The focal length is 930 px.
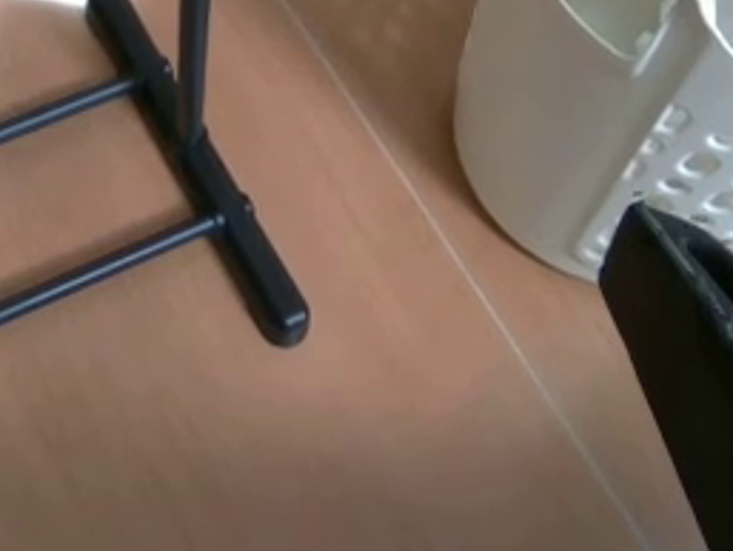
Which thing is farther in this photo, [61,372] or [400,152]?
[400,152]

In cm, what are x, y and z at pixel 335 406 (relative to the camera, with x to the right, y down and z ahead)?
(-2.7, 10.9, 78.1)

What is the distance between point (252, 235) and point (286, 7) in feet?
0.94

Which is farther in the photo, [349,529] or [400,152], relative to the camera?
[400,152]

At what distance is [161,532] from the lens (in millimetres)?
711

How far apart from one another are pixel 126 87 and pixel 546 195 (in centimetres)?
38.2

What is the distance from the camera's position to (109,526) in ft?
2.31

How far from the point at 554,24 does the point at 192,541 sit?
454mm

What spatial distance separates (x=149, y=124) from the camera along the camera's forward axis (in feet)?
2.81

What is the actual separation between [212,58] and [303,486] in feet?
1.40

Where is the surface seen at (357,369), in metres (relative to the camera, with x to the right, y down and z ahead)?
(-0.009, 0.080, 0.799)

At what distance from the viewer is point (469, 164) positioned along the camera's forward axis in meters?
0.86

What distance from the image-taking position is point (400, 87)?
0.93m

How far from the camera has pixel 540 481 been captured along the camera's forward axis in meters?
0.79

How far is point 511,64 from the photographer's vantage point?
0.71 m

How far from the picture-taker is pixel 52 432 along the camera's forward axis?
0.72 m

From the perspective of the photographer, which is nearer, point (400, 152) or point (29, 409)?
point (29, 409)

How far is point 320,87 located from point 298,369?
292 mm

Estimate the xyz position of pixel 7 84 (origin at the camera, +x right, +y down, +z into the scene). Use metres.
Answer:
(-0.339, -0.183, 0.849)

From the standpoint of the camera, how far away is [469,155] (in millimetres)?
854

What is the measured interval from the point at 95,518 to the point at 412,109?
481mm
